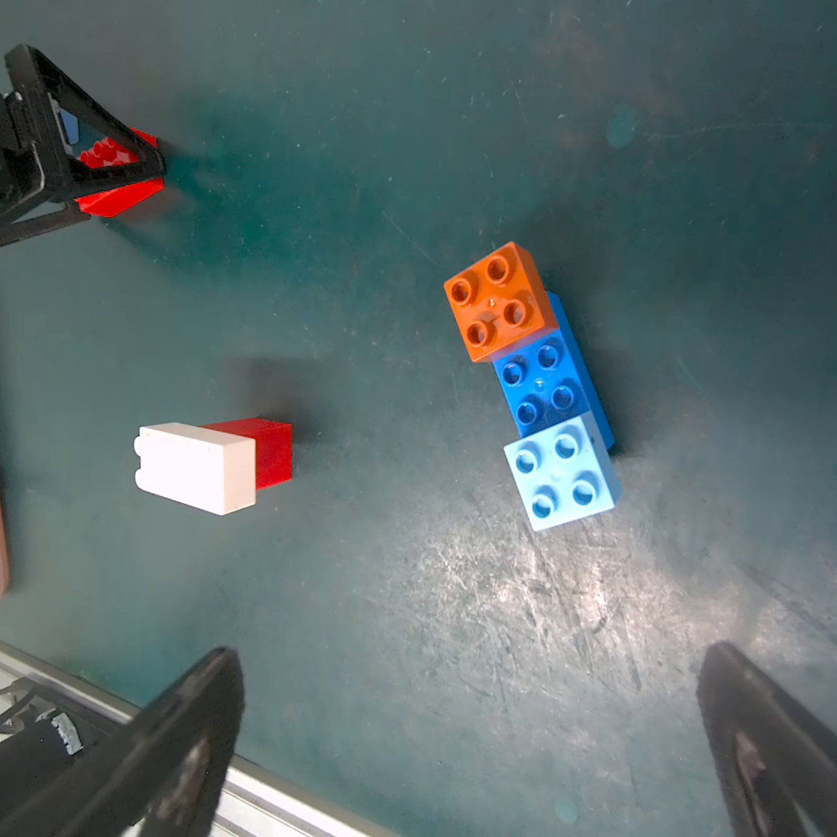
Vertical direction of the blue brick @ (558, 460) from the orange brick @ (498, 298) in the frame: down
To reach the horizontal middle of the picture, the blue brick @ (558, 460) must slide left.
